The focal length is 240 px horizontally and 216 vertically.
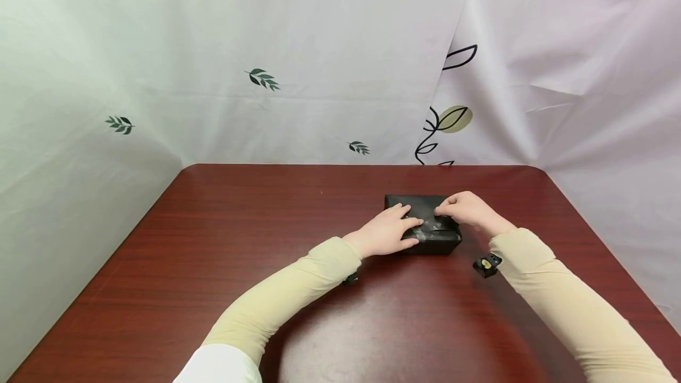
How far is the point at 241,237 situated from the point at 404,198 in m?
0.362

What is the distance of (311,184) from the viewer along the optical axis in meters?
0.645

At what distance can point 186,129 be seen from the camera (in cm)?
58.8

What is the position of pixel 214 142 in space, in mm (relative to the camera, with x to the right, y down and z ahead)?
(-339, -142, 634)

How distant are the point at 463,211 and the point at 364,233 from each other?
173 millimetres

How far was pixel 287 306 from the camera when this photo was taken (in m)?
0.316

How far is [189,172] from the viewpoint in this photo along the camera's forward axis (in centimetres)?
68.9

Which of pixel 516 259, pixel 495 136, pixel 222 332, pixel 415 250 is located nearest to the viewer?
pixel 222 332

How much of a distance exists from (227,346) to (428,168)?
0.618m

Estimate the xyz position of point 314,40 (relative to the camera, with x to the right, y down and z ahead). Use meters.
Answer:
(-0.057, -0.303, 0.442)

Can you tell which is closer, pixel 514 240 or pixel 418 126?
pixel 514 240

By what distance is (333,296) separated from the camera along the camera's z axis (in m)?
0.435

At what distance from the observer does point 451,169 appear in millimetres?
689

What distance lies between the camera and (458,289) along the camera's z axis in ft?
1.437

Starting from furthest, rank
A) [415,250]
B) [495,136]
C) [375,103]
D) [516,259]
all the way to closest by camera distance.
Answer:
[495,136]
[375,103]
[415,250]
[516,259]

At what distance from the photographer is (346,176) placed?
0.673m

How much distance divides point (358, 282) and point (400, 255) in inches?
4.20

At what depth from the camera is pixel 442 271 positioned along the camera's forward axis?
0.465 m

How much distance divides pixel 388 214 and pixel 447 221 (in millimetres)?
117

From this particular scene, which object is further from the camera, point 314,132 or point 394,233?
point 314,132

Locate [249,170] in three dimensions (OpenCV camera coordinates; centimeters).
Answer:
(-27.5, -7.0, 69.9)

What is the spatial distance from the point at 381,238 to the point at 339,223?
0.176 meters

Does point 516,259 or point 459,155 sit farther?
point 459,155
